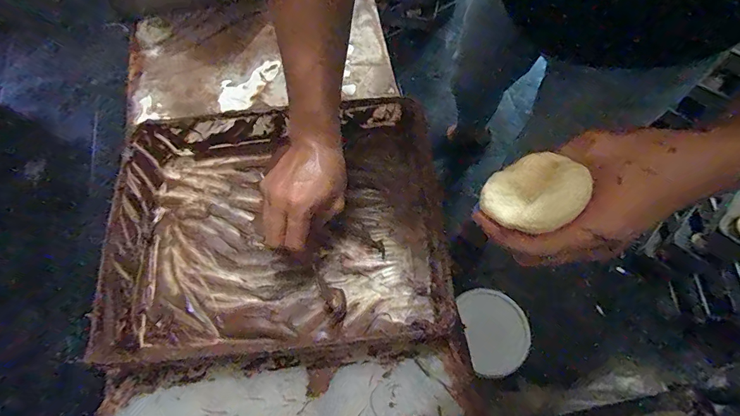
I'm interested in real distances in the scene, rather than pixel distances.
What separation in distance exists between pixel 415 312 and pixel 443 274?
5.4 cm

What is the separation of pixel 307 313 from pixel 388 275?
0.334 ft

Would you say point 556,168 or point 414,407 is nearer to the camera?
point 556,168

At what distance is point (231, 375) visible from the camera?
1.309 ft

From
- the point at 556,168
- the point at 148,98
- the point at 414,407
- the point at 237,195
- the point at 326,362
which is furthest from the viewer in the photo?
the point at 148,98

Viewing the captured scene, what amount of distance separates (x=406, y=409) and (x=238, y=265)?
0.252m

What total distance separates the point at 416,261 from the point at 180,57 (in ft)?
1.592

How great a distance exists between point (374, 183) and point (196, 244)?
233 mm

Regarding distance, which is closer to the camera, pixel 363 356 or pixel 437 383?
pixel 437 383

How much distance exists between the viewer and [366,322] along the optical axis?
427 mm

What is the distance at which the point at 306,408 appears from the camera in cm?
35.6

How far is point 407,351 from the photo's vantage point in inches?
15.65

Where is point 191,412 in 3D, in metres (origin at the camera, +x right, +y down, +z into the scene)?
(-0.171, 0.195, 0.368)

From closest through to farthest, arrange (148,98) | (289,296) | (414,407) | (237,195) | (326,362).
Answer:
(414,407) < (326,362) < (289,296) < (237,195) < (148,98)

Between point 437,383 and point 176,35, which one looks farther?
point 176,35

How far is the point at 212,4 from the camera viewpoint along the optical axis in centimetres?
63.0

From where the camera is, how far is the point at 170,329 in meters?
0.434

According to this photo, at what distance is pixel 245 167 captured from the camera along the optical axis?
0.518 meters

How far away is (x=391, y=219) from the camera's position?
1.554 feet

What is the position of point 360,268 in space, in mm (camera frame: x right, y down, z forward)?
(-11, 71, 454)

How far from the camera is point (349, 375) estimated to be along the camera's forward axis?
1.260 ft

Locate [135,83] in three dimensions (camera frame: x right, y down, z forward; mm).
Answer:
(-354, -188, 582)

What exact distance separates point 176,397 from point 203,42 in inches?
20.22
